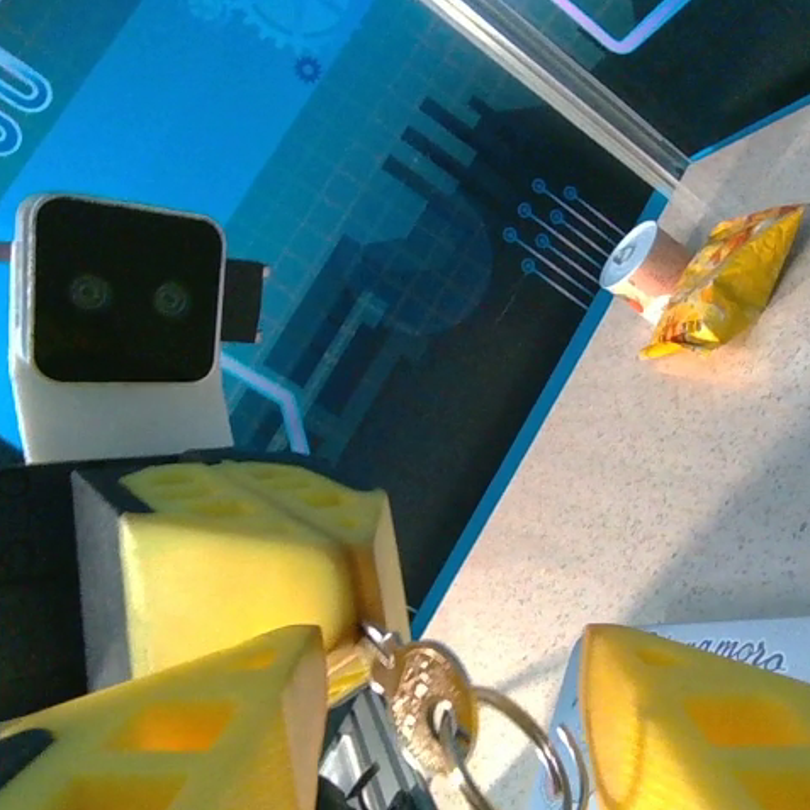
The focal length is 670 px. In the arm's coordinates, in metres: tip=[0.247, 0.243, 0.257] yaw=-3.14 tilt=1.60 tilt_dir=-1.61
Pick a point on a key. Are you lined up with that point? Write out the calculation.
Key: pixel (432, 681)
Spot straight below the gripper: (452, 657)
Offset right in the picture ~ 0.001 m
Offset up in the picture ~ -0.008 m
Picture right, in the arm's axes = (cos(yaw), sin(yaw)) = (cos(-3.14), sin(-3.14)) = (-1.000, -0.002)
Picture up, in the arm's axes = (-sin(yaw), cos(yaw)) = (0.002, -1.000)
Move = offset right * picture right + offset up * picture up = 0.001 * (-1.000, -0.002) + (-0.008) * (0.002, -1.000) = (-0.001, 0.008) m
Goal = tip + move = (0.247, 0.243) + (-0.001, 0.008) = (0.246, 0.251) m
Length of the move = sqrt((-0.001)**2 + 0.008**2) = 0.008 m
Lined up (within 0.02 m)? 0.008 < 0.02, so yes
